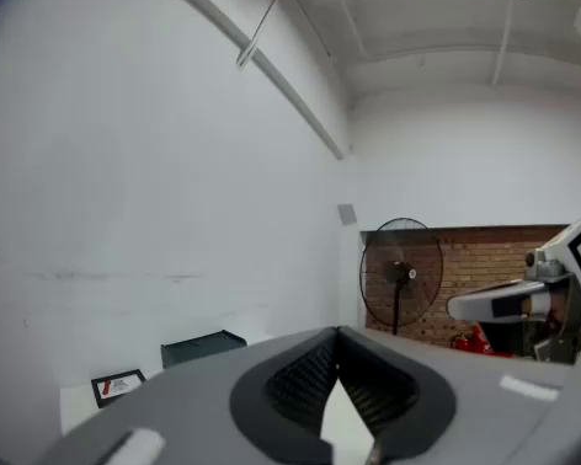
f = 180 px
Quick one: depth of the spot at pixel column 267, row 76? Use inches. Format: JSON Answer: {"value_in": 36.6}
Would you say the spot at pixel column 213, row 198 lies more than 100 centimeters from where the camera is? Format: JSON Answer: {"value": false}
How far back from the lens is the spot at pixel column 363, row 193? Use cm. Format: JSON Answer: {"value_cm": 171.6}
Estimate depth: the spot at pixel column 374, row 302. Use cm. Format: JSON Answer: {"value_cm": 162.6}
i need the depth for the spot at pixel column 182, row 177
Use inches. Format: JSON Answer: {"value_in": 23.3}
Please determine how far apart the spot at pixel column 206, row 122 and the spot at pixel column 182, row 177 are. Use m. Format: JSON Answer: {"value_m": 0.247}
